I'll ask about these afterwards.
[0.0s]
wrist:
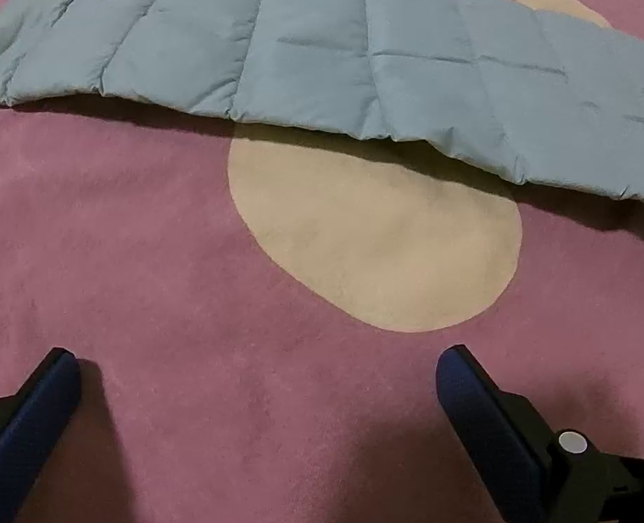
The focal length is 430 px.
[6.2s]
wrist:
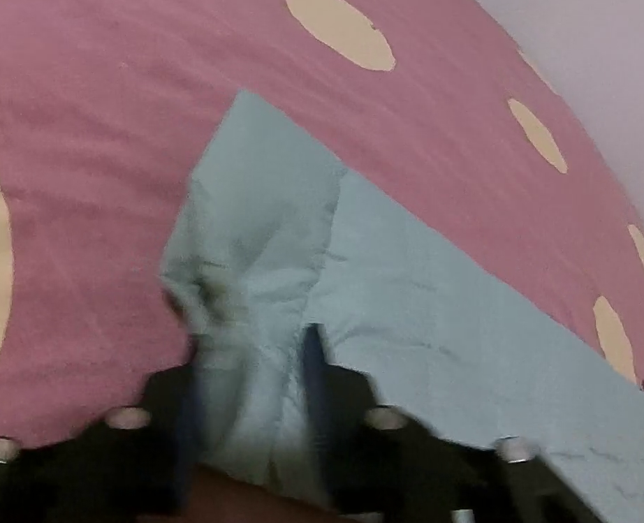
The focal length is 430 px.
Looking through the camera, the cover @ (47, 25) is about 14.7 centimetres away.
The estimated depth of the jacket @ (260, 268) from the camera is 15.1 centimetres.
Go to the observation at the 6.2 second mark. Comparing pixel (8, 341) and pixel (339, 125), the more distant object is pixel (339, 125).
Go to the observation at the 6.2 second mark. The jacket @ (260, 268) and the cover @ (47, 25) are 14.8 centimetres apart.
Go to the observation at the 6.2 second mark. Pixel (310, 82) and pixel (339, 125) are 3.4 centimetres apart.
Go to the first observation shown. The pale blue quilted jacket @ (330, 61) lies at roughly 16.4 centimetres from the camera.
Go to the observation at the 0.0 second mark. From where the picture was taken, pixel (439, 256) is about 13.4 centimetres away.
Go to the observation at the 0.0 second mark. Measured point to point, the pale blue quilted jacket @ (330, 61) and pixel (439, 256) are 9.1 centimetres apart.
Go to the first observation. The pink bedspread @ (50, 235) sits 12.3 centimetres from the camera.
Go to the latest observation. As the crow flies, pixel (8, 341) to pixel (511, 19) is 97.2 centimetres.
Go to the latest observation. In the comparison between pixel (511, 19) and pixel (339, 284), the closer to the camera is pixel (339, 284).
